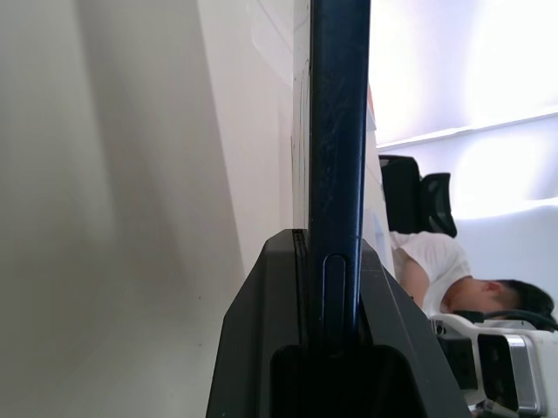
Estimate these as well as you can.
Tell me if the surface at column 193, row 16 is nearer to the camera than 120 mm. No.
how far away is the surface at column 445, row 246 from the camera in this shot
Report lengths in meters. 1.122 m.
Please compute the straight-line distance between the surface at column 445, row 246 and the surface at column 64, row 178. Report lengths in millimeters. 1201 mm.
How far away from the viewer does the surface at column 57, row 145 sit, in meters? 0.089 m.
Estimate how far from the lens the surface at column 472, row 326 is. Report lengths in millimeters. 244 mm.
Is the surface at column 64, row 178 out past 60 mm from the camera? Yes.
